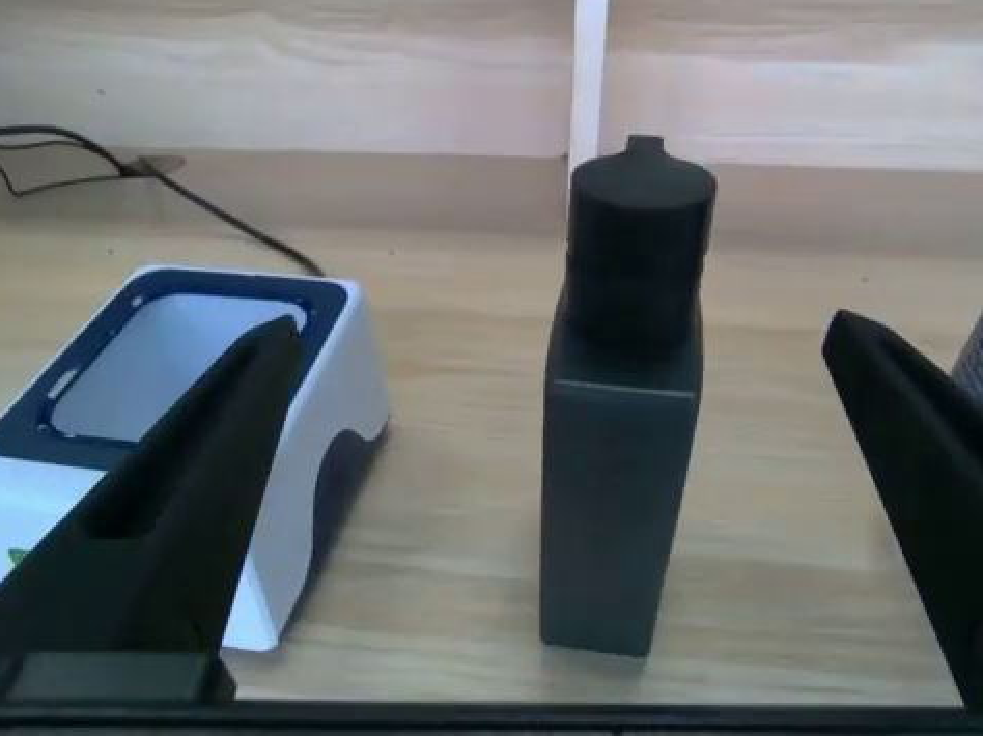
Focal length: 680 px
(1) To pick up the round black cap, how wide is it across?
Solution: 27 mm
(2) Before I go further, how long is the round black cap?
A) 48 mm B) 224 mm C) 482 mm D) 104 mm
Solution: A
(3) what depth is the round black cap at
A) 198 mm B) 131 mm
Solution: B
